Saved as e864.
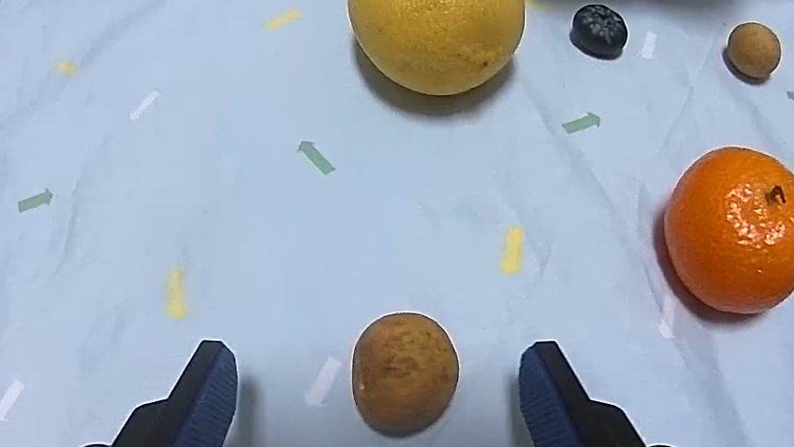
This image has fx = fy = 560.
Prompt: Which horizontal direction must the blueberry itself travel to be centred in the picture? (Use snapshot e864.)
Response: left

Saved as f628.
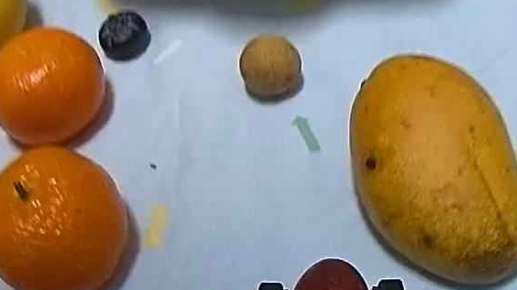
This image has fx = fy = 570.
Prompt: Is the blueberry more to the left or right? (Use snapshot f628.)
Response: left

